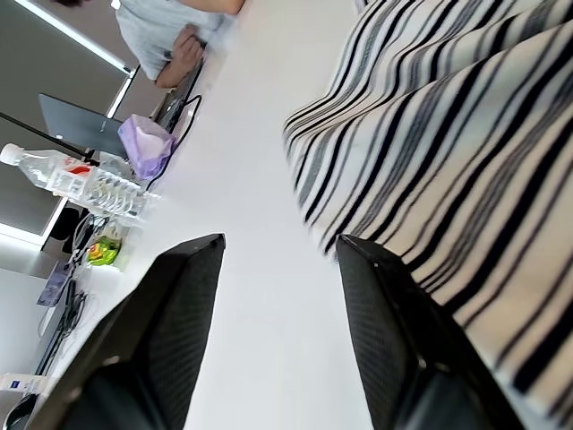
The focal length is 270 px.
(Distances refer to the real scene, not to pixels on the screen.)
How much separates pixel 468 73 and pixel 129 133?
0.606 metres

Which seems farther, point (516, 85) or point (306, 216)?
point (306, 216)

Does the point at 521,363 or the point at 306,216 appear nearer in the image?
the point at 521,363

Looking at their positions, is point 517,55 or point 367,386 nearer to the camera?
point 367,386

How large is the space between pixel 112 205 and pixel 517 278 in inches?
23.66

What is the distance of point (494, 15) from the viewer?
0.398 feet

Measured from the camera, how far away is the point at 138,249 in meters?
0.479

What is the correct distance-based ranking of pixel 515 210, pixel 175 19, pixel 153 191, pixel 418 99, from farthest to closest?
pixel 175 19 → pixel 153 191 → pixel 418 99 → pixel 515 210

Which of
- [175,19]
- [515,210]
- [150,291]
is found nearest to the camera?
[150,291]

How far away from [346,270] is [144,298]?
0.062 metres

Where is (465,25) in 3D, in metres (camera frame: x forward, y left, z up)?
(0.133, -0.087, 0.102)

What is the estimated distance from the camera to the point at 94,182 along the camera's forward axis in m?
0.495

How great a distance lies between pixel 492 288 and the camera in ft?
0.271

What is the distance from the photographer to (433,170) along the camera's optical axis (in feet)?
0.378

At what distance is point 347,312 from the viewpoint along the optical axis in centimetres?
9.4

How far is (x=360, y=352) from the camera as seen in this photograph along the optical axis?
0.078 m

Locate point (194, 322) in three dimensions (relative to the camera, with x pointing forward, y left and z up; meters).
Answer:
(0.074, 0.026, -0.025)

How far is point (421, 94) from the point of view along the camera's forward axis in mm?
128

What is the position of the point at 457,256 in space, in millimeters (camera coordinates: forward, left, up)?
(95, -59, -9)

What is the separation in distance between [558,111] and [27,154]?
65.3 centimetres

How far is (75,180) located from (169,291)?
1.813ft

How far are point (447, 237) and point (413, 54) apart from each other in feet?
0.372

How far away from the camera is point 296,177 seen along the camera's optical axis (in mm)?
190
